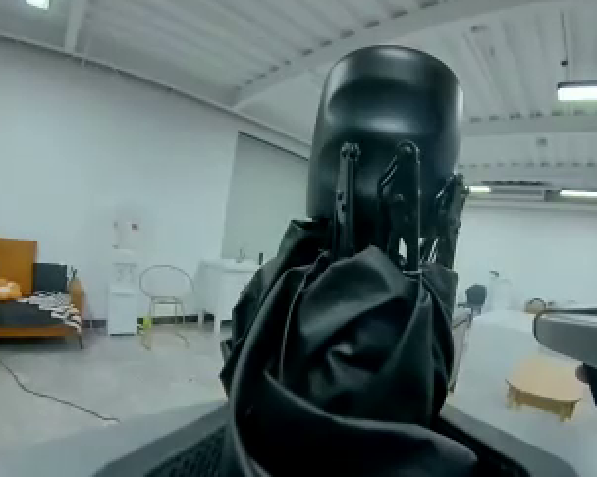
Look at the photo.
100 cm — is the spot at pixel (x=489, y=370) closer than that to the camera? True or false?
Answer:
false
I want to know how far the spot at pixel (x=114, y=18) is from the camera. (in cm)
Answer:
approx. 212.9 cm
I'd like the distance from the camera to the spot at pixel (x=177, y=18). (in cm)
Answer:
approx. 218.2 cm
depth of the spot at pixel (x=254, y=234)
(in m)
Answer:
approx. 4.149 m
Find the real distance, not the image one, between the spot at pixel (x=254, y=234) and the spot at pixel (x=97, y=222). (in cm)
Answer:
approx. 198.9 cm
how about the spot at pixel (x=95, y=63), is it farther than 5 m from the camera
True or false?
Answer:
false
